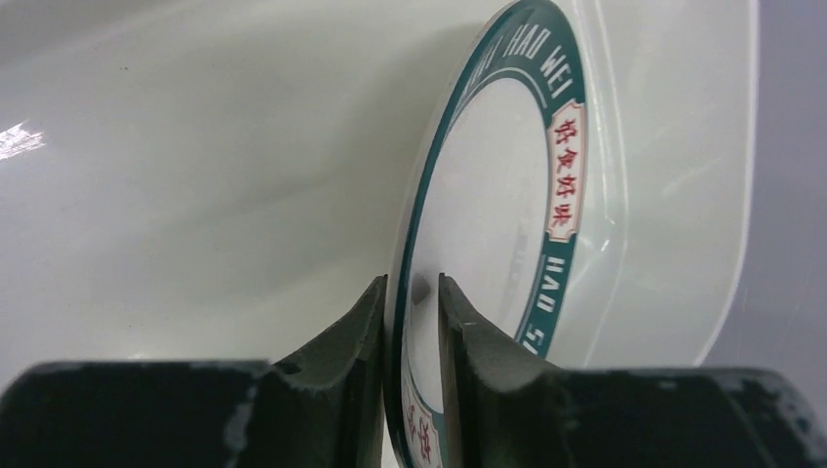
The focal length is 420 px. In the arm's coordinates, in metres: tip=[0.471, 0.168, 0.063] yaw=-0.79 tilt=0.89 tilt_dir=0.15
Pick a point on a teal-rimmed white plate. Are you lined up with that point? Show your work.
Teal-rimmed white plate: pixel (488, 195)
Where the gripper would land if it went straight down: (414, 287)
Offset right in the image ≈ 0.048 m
Offset up in the image ≈ 0.029 m
Image right, in the arm's axes = (cos(yaw), sin(yaw)) = (cos(-0.79), sin(-0.79)) = (0.704, -0.710)
Image up, in the arm's axes = (-sin(yaw), cos(yaw)) = (0.710, 0.704)
Move = offset right × image right + offset up × image up = 0.048 × (0.704, -0.710) + 0.029 × (0.710, 0.704) = (0.054, -0.014) m
Target = tip + move = (0.471, 0.168) + (0.054, -0.014) = (0.525, 0.154) m
Length of the move = √(0.054² + (-0.014)²) = 0.056 m
Lined up (within 0.02 m)? 0.056 ≥ 0.02, so no
